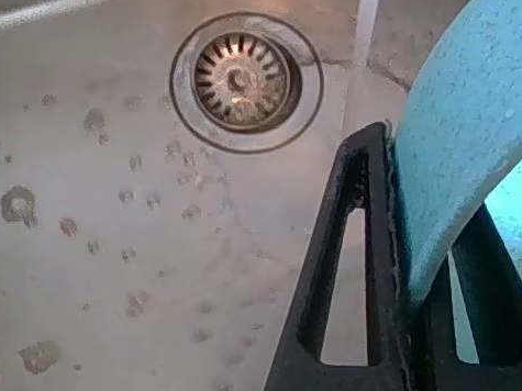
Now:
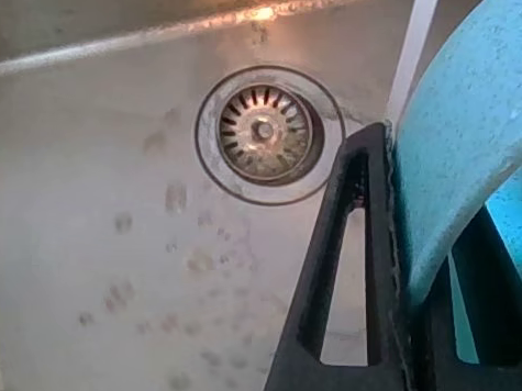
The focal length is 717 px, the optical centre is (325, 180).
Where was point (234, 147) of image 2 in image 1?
[211, 98]
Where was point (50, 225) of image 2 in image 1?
[29, 187]
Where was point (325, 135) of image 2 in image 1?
[303, 81]
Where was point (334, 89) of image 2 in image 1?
[309, 33]
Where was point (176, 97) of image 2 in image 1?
[148, 50]
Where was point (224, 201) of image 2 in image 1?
[205, 152]
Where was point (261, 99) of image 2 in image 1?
[235, 47]
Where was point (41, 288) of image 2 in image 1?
[24, 250]
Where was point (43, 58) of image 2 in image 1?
[10, 19]
